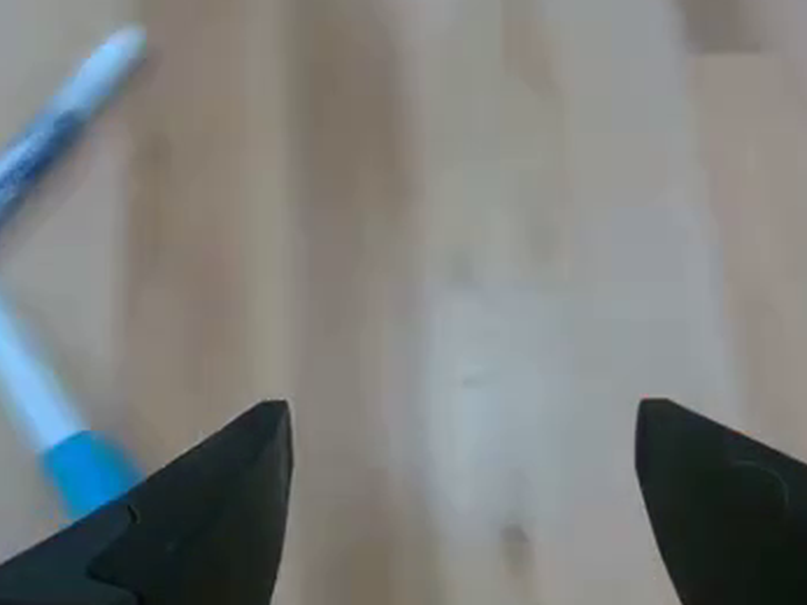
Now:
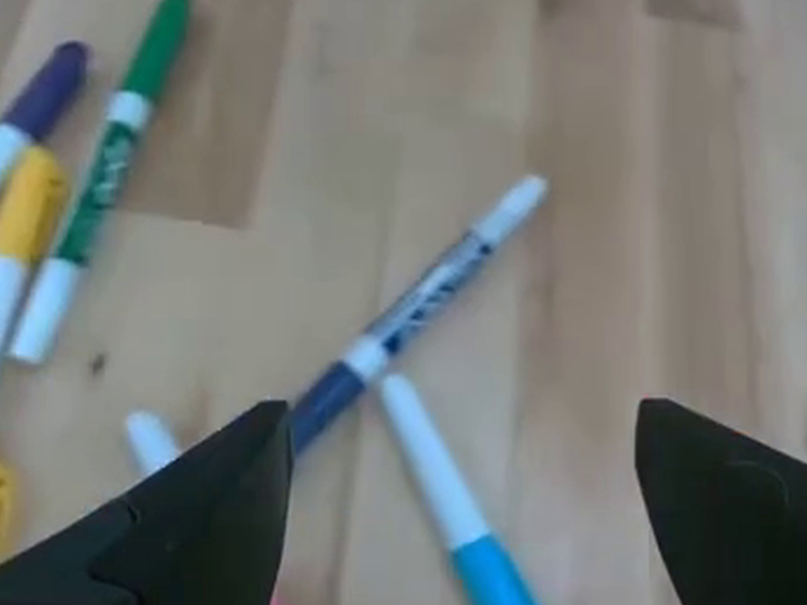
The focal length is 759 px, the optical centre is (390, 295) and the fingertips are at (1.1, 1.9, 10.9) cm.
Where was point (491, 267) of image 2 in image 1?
[86, 136]
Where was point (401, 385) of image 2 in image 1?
out of view
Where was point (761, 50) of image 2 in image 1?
out of view
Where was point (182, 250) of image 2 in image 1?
out of view
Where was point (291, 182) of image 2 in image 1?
out of view
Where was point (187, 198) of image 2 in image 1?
out of view
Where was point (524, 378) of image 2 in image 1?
[130, 259]
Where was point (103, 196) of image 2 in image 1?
out of view
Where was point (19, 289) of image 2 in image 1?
out of view
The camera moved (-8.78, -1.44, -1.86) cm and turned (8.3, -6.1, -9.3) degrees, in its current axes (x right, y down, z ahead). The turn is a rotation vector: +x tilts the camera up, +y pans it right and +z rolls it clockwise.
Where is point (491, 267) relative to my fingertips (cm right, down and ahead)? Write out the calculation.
Same point in image 1: (86, 136)
Lens distortion: small
Corrected for the turn = (86, 136) rotated by (-8.3, 6.1, 9.3) degrees = (201, 213)
Disparity in x = 201 - 491 = -290 px
Pixels from centre = 201 - 390 = -189 px
Depth = (focal length · move right - pixels from centre · move ahead) / disparity = (759 · (-8.78) - (-189) · (-1.86)) / (-290) = (-6664.02 - 351.54) / (-290) = -7015.56 / (-290) = 24.2 cm
Right of the camera = (x - centre x) · depth / focal length = (491 - 390) · 24.2 / 759 = 3.2 cm
Down from the camera = (y - centre y) · depth / focal length = (267 - 295) · 24.2 / 759 = -0.9 cm
From the fingertips = (right, down, depth) - fingertips = (3.2, -0.9, 24.2) - (1.1, 1.9, 10.9) = (2.1, -2.8, 13.3) cm
Between the fingers? no
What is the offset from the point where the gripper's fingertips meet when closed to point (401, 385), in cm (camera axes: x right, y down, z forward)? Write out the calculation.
Same point in image 1: out of view, so can't triangulate
Depth ≈ 21.4 cm
Right of the camera = (x - centre x) · depth / focal length = (401 - 390) · 21.4 / 759 = 0.3 cm
Down from the camera = (y - centre y) · depth / focal length = (385 - 295) · 21.4 / 759 = 2.5 cm
From the fingertips = (right, down, depth) - fingertips = (0.3, 2.5, 21.4) - (1.1, 1.9, 10.9) = (-0.8, 0.6, 10.5) cm
Between the fingers? no
